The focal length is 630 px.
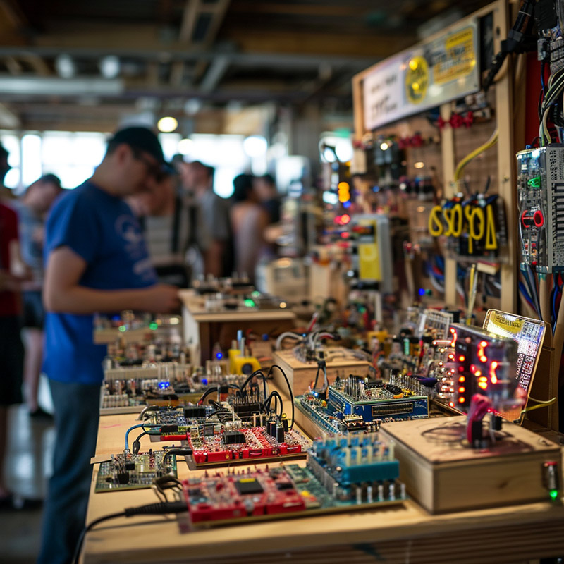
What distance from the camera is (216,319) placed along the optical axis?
287 cm

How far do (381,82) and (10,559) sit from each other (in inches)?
126

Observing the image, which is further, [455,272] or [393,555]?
[455,272]

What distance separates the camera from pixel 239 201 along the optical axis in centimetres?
763

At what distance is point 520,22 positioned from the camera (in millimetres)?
2039

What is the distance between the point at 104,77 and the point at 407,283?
836cm

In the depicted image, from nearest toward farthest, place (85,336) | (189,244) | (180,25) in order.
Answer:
(85,336) < (189,244) < (180,25)

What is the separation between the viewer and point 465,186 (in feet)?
8.30

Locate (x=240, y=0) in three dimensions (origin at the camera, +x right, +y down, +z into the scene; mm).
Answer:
(-435, -2970, 6594)

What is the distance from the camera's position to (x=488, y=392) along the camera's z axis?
1.46 metres

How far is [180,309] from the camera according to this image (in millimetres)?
4520

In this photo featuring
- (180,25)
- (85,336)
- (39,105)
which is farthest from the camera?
(39,105)

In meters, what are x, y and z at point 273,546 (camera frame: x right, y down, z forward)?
(-0.02, 0.54, 1.28)

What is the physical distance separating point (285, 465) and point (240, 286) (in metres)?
2.09

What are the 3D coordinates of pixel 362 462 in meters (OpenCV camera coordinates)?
(0.18, 0.41, 1.42)

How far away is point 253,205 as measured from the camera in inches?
294

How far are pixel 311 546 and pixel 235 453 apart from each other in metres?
0.44

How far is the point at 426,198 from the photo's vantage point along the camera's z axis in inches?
112

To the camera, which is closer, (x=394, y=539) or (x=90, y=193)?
(x=394, y=539)

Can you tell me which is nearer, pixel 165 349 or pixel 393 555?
pixel 393 555

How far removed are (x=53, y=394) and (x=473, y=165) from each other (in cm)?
217

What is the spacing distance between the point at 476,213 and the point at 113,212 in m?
1.75

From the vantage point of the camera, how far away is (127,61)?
7.64 metres
